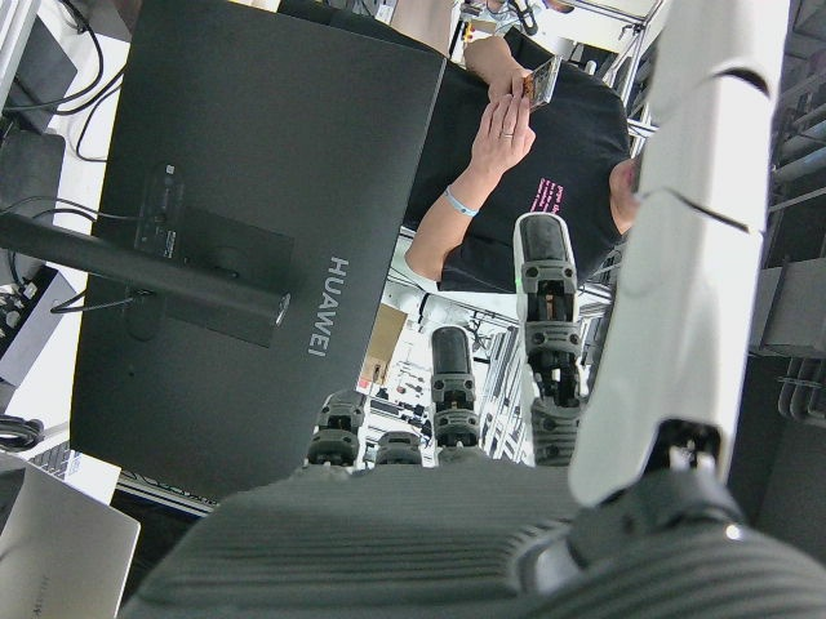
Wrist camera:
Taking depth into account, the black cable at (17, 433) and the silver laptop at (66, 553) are one hundred seventy-eight millimetres apart.
